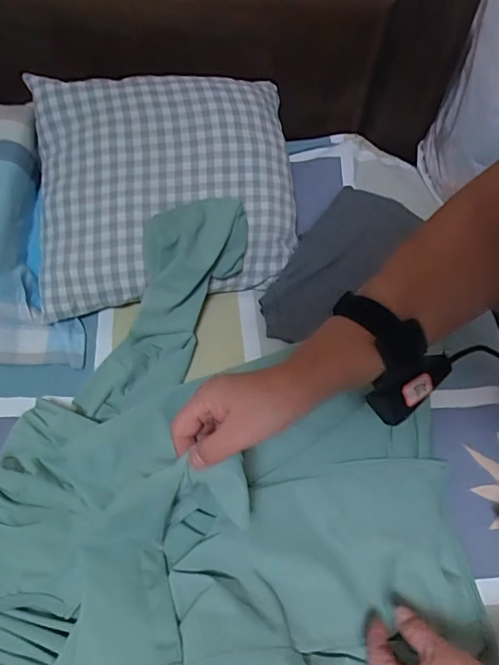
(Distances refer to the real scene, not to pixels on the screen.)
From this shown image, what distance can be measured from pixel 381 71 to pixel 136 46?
39.0cm

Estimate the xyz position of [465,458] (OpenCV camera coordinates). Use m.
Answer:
(0.250, 0.146, 0.567)

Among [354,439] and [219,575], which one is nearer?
[219,575]

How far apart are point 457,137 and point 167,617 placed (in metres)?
0.70

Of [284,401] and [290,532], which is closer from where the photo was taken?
[284,401]

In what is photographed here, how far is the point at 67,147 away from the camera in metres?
0.61

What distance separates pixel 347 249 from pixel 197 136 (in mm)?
252

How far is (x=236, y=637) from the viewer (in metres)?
0.42

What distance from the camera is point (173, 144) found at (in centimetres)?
61.2

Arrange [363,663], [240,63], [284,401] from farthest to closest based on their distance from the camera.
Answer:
[240,63] → [363,663] → [284,401]

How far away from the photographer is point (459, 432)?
58.1 centimetres

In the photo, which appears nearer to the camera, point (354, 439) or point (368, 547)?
point (368, 547)

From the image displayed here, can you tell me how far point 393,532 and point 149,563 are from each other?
0.25 meters

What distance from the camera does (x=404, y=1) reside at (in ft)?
2.22

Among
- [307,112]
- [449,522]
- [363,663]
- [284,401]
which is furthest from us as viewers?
[307,112]

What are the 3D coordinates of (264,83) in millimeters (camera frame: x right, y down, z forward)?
(21, -353, 695)

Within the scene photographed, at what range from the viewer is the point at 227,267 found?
0.61 metres

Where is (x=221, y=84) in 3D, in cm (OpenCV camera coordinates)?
(-3.8, -33.0, 65.0)

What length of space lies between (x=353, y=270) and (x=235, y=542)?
0.37 metres

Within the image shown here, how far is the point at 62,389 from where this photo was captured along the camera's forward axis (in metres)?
0.58

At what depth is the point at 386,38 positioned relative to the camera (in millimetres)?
740

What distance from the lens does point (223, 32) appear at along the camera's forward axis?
691 mm

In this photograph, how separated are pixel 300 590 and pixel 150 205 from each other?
45.3cm
